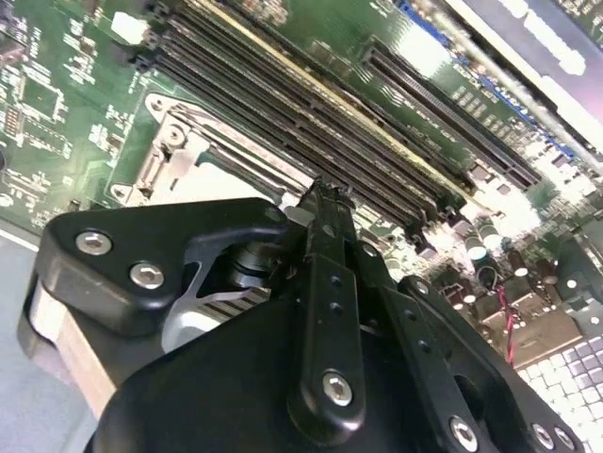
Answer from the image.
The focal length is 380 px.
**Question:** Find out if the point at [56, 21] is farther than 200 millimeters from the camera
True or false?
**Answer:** False

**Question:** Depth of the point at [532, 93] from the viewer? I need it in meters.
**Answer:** 0.076 meters

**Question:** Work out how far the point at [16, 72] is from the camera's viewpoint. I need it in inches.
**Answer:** 6.1 inches

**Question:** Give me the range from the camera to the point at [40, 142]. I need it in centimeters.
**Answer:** 17.6 centimeters

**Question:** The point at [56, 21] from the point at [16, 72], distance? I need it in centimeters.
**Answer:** 3.3 centimeters

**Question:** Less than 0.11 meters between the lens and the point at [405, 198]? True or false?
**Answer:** False

